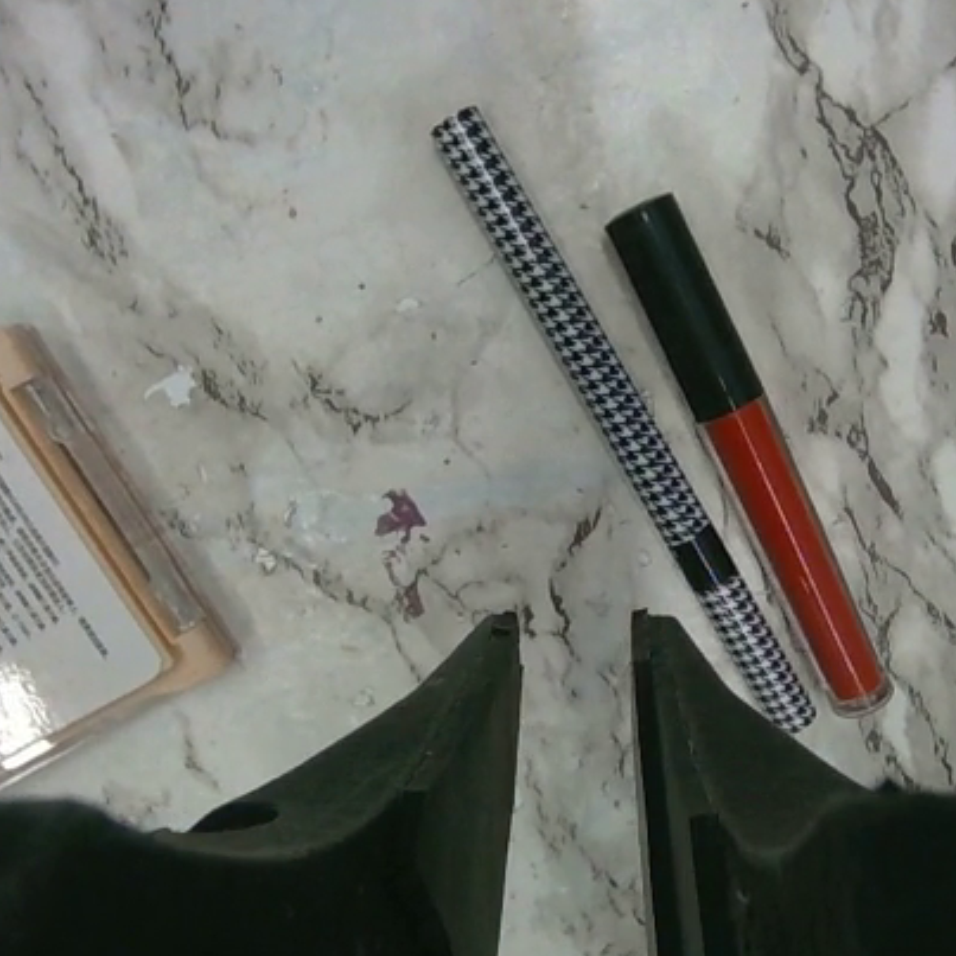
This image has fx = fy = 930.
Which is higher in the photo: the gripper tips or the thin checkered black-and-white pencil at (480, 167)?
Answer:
The thin checkered black-and-white pencil at (480, 167).
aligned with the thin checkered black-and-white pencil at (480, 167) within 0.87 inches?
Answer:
No.
